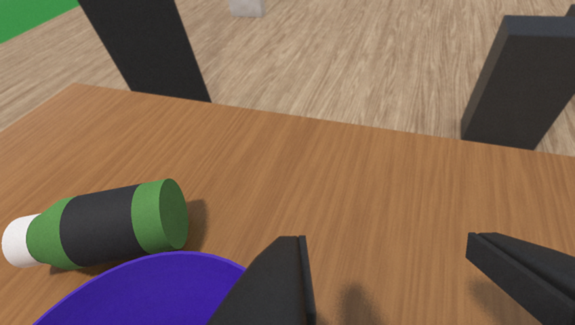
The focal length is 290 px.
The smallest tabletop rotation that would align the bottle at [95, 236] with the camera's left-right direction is 9°.
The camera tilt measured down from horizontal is 47°.
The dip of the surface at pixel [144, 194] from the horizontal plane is 1°.
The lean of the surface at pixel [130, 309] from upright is 39°.
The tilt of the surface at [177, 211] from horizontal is 90°.
